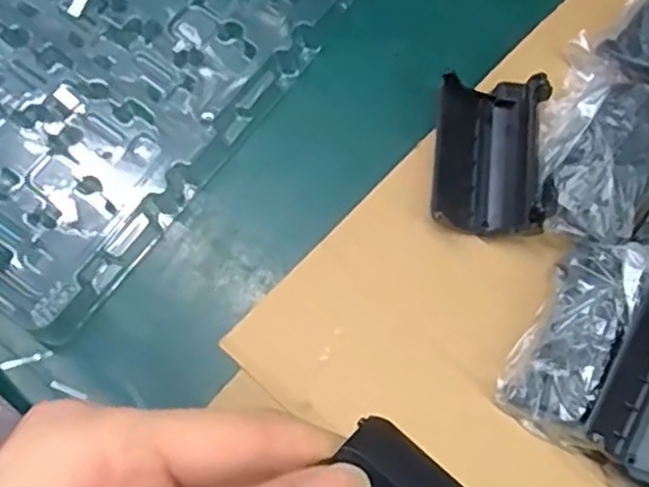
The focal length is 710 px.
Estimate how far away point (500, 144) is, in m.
0.295
